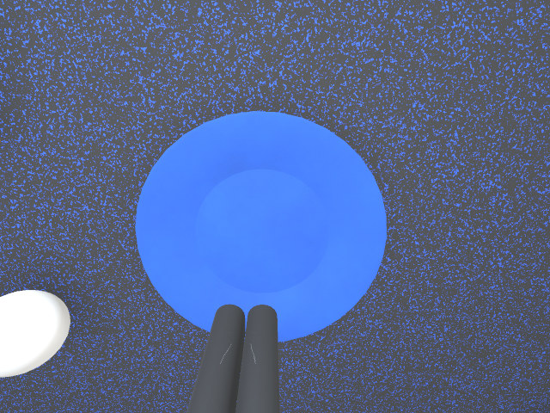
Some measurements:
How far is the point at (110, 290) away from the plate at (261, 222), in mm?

161

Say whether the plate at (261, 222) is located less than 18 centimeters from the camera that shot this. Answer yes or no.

No.

